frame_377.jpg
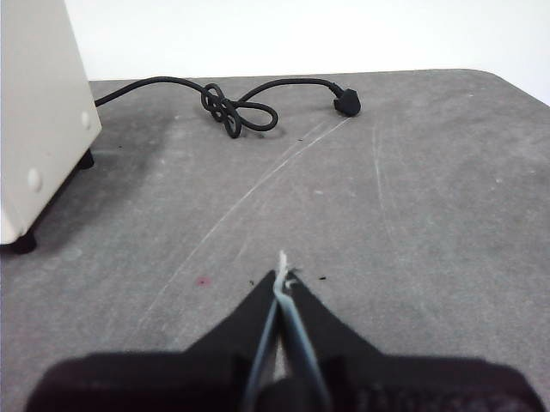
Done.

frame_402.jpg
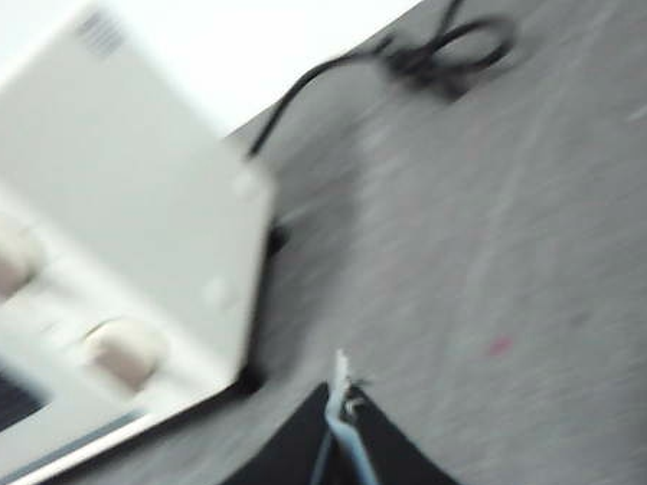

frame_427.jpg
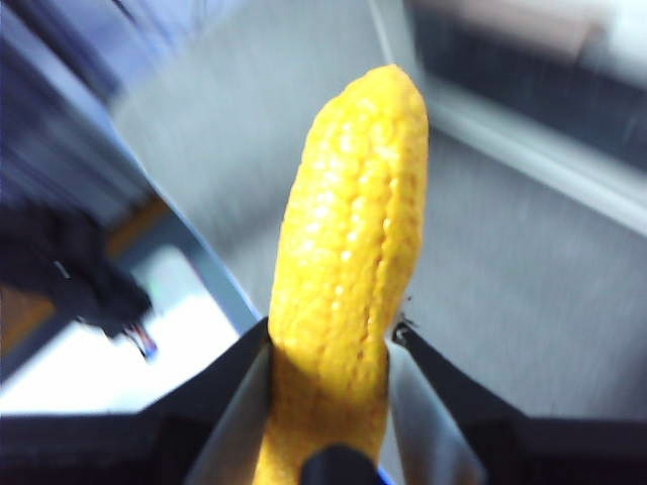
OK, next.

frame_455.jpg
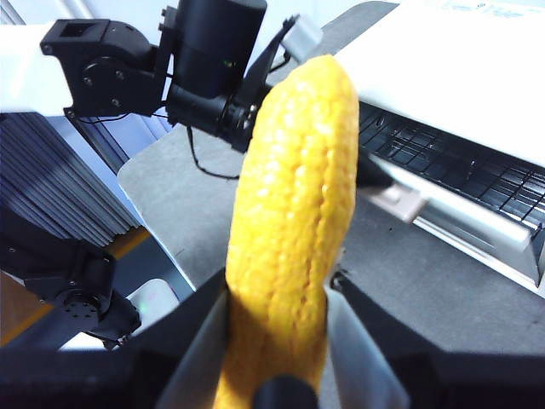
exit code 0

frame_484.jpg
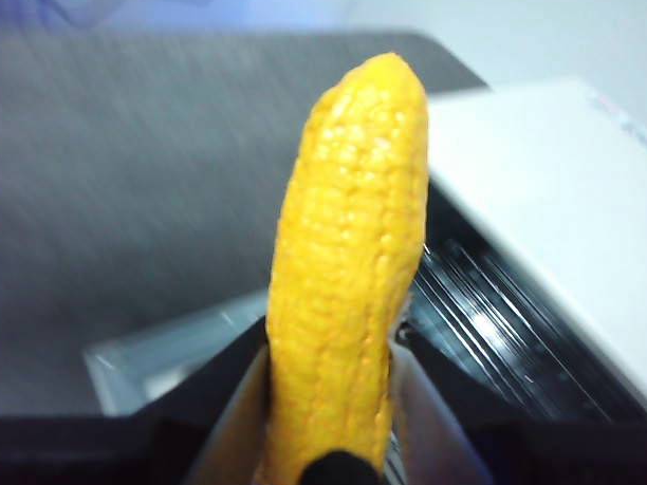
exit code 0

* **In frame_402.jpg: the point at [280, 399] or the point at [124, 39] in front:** the point at [280, 399]
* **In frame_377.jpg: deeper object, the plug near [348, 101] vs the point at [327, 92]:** the point at [327, 92]
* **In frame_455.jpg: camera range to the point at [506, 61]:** 37.5 centimeters
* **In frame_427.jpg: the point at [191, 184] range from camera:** 58.4 centimeters
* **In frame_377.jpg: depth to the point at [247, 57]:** 70.4 centimeters
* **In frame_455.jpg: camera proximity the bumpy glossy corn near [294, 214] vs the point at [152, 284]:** the bumpy glossy corn near [294, 214]
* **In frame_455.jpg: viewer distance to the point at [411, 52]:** 43.6 centimeters
